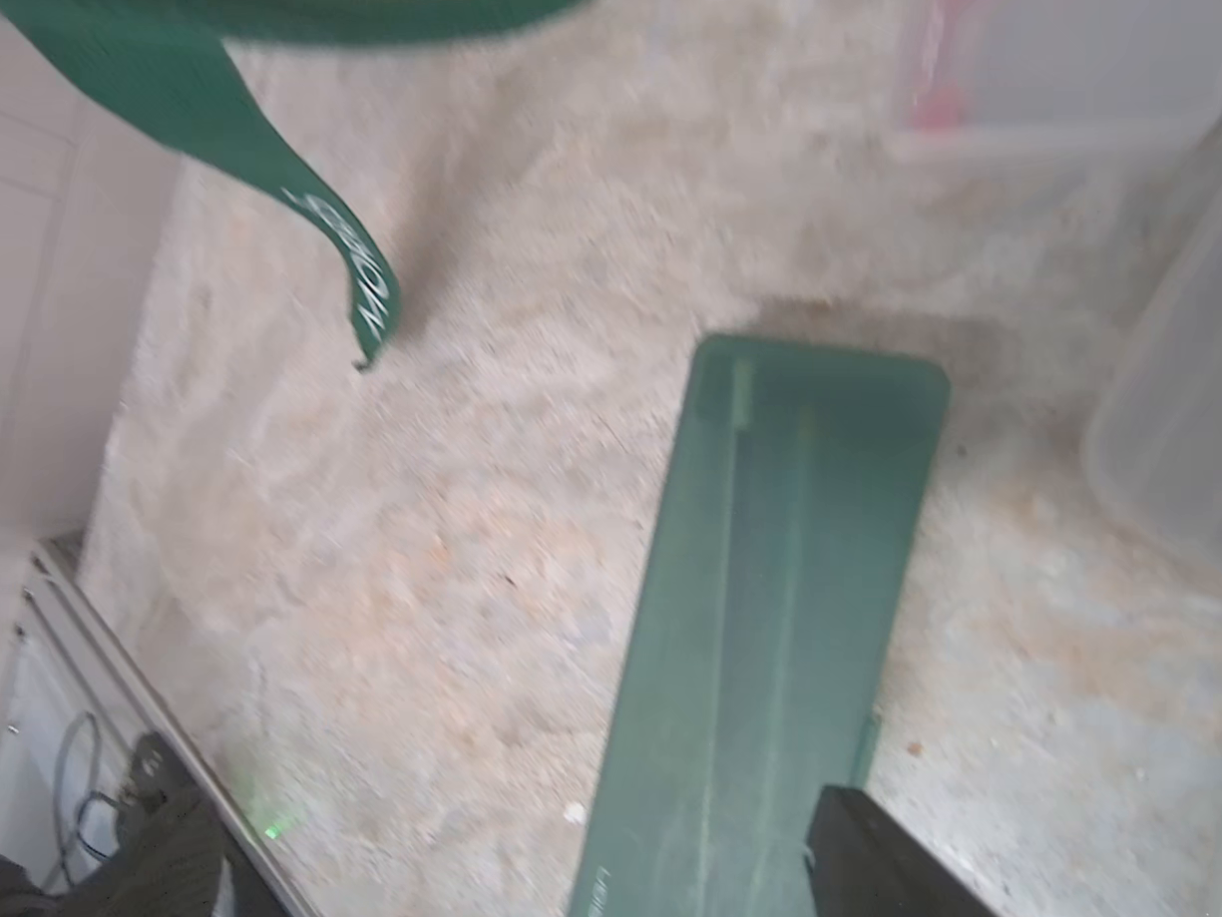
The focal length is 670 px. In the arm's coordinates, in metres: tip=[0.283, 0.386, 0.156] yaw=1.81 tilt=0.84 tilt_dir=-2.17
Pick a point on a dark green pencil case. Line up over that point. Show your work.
Dark green pencil case: at (756, 650)
Going straight down, the gripper lands at: (778, 658)
Offset right in the image ≈ -0.007 m
Offset up in the image ≈ 0.002 m
Image right, in the arm's axes = (cos(yaw), sin(yaw)) = (cos(1.81), sin(1.81)) = (-0.237, 0.972)
Image up, in the arm's axes = (-sin(yaw), cos(yaw)) = (-0.972, -0.237)
Move = offset right × image right + offset up × image up = -0.007 × (-0.237, 0.972) + 0.002 × (-0.972, -0.237) = (0.000, -0.007) m
Goal = tip + move = (0.283, 0.386) + (0.000, -0.007) = (0.283, 0.379) m
Length of the move = √(0.000² + (-0.007)²) = 0.007 m
Lined up to begin with (within 0.02 m)? 0.007 < 0.02, so yes
